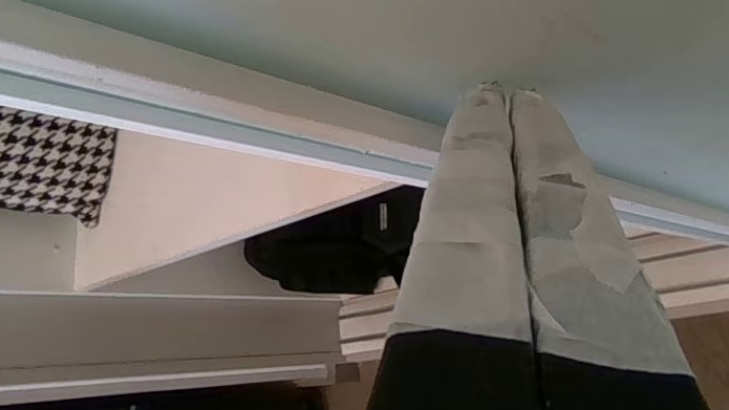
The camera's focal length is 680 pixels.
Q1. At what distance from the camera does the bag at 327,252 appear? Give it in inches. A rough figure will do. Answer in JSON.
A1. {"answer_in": 43}

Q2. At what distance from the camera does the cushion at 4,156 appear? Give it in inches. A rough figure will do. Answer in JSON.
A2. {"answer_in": 32}

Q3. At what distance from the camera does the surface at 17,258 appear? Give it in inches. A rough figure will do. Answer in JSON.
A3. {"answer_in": 35}

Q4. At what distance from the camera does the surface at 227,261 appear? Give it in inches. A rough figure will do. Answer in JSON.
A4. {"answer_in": 43}

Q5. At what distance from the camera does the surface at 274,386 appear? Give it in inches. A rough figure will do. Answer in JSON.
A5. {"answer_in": 52}

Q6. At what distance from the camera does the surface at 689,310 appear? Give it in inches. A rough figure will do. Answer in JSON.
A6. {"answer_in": 32}

